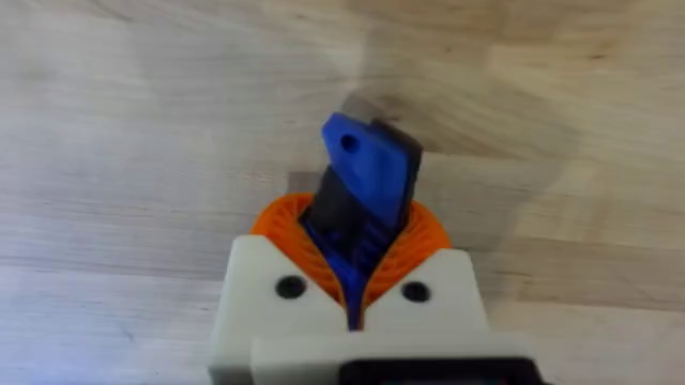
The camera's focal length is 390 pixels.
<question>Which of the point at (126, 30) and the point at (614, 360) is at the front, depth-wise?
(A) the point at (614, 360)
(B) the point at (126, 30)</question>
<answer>B</answer>
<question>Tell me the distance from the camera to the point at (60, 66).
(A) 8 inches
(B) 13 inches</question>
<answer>A</answer>
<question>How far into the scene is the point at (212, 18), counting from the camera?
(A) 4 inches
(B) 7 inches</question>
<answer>B</answer>
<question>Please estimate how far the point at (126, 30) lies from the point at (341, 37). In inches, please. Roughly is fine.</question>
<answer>4 inches</answer>
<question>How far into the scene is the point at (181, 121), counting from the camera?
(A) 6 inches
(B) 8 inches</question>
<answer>B</answer>
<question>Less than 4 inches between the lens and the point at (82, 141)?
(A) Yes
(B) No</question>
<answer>B</answer>
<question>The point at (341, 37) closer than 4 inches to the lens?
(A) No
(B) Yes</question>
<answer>A</answer>
